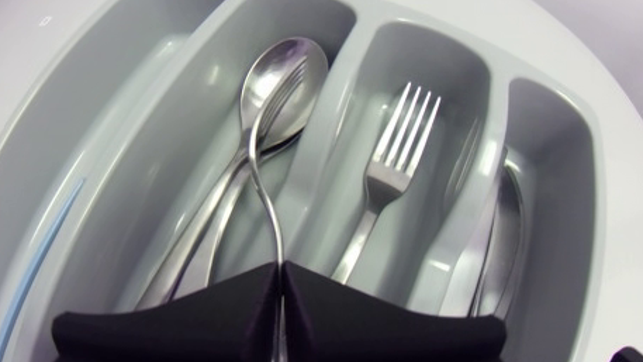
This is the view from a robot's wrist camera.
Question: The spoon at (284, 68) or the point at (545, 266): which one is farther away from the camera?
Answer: the spoon at (284, 68)

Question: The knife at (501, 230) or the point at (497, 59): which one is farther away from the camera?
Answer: the knife at (501, 230)

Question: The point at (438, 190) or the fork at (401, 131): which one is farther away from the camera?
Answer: the fork at (401, 131)

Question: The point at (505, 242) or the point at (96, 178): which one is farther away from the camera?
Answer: the point at (505, 242)

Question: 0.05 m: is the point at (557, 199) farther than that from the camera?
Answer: yes

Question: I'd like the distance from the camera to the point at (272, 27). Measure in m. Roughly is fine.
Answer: 0.16 m

